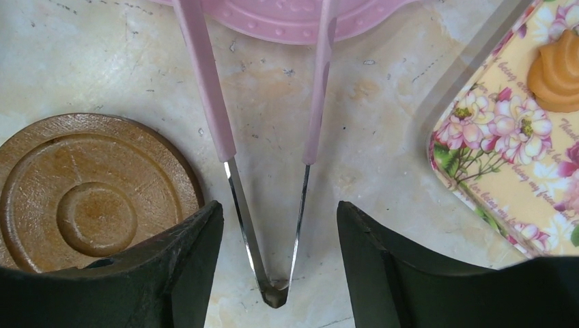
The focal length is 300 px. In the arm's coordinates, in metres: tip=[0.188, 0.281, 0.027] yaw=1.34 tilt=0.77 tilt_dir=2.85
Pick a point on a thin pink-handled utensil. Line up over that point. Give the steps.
Thin pink-handled utensil: pixel (201, 42)
Going straight down, the gripper lands at: (280, 200)
Offset right in the image ≈ -0.036 m
Offset up in the image ≈ 0.075 m
Image right, in the arm's axes = (cos(yaw), sin(yaw)) = (cos(1.34), sin(1.34)) = (0.229, 0.973)
Image up, in the arm's axes = (-sin(yaw), cos(yaw)) = (-0.973, 0.229)
Move = offset right × image right + offset up × image up = -0.036 × (0.229, 0.973) + 0.075 × (-0.973, 0.229) = (-0.081, -0.018) m
Goal = tip + move = (0.188, 0.281) + (-0.081, -0.018) = (0.107, 0.263) m
Distance to move = √((-0.081)² + (-0.018)²) = 0.083 m
Lined up already (within 0.02 m)? 0.083 ≥ 0.02, so no
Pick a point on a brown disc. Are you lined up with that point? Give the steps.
Brown disc: pixel (99, 184)
Going straight down, the gripper lands at: (280, 200)
Offset right in the image ≈ -0.095 m
Offset up in the image ≈ 0.010 m
Image right, in the arm's axes = (cos(yaw), sin(yaw)) = (cos(1.34), sin(1.34)) = (0.229, 0.973)
Image up, in the arm's axes = (-sin(yaw), cos(yaw)) = (-0.973, 0.229)
Move = offset right × image right + offset up × image up = -0.095 × (0.229, 0.973) + 0.010 × (-0.973, 0.229) = (-0.031, -0.090) m
Goal = tip + move = (0.188, 0.281) + (-0.031, -0.090) = (0.157, 0.191) m
Distance to move = √((-0.031)² + (-0.090)²) = 0.095 m
Lined up (within 0.02 m)? 0.095 ≥ 0.02, so no
